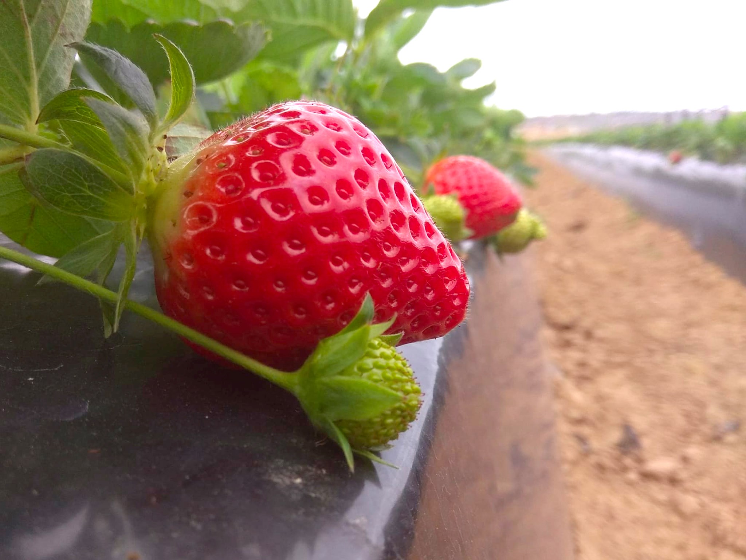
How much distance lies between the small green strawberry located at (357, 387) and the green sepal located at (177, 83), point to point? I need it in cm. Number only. 5.5
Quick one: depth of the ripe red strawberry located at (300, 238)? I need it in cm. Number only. 13.9
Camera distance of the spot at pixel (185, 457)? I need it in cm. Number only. 12.7
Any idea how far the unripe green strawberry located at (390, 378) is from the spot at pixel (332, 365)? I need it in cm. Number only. 0.8
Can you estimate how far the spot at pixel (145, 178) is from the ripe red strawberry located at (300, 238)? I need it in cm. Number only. 2.7
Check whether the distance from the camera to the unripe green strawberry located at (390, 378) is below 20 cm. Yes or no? yes
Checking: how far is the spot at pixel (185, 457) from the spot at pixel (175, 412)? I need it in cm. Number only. 1.1
